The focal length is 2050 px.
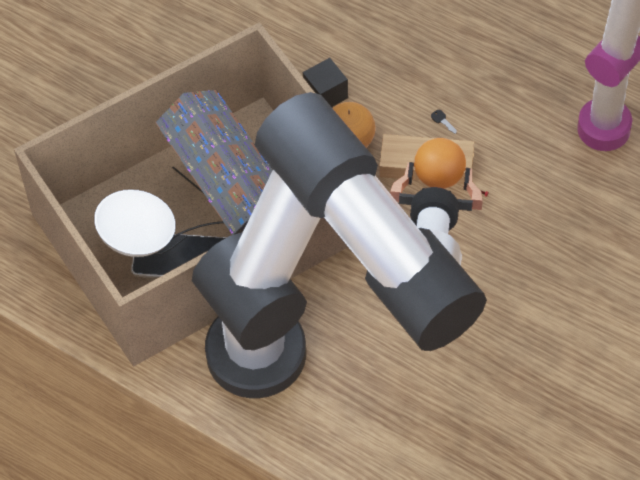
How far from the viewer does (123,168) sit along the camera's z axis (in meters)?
3.012

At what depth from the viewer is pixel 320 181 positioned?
2.476 m

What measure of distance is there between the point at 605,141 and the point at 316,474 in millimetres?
665

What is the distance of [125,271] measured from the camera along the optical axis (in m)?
2.928

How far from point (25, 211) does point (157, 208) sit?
0.725ft

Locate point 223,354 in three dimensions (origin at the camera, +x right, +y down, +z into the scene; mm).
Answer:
(-133, 157, 2817)

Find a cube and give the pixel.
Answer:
(327, 81)

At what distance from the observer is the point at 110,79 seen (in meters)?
3.109

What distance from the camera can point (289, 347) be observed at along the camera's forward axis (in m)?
2.820

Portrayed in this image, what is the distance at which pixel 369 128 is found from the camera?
2.983 meters

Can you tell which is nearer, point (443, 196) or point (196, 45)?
point (443, 196)

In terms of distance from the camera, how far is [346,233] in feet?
8.335

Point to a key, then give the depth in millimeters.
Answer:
(441, 118), 3050 millimeters

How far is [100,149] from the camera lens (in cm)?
294.2

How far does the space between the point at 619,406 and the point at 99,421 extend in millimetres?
1292

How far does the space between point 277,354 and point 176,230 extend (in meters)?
0.278

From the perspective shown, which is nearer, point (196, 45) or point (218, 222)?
point (218, 222)

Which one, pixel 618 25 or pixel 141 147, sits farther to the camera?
pixel 141 147

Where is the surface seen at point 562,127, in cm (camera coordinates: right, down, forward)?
(36.0, -16.7, 304.0)
